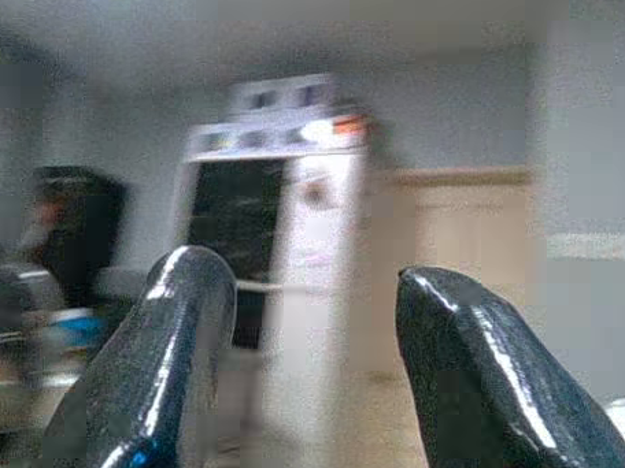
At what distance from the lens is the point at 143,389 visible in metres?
0.06

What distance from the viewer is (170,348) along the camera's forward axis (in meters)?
0.07

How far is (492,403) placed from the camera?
0.221 feet

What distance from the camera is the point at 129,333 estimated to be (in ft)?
0.22

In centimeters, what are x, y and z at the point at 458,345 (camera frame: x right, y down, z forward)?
(1.9, 1.5, 7.7)

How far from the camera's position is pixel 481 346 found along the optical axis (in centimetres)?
7.3

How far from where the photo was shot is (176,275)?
8.5 centimetres

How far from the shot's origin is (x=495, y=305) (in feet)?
0.28

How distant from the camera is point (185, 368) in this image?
0.07 metres

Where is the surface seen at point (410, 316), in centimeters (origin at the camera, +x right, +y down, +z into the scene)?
(1.7, 1.4, 9.8)

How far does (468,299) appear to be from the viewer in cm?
8.7

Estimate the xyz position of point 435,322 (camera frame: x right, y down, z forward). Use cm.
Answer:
(1.9, 1.4, 8.9)
